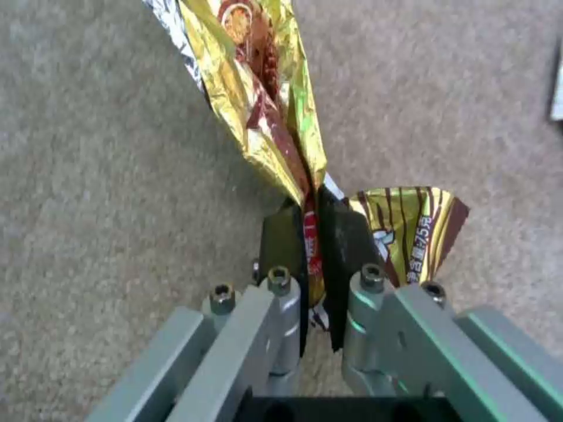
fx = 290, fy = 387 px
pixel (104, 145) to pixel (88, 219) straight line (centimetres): 2.7
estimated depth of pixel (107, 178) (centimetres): 13.2
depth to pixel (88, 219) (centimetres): 12.8
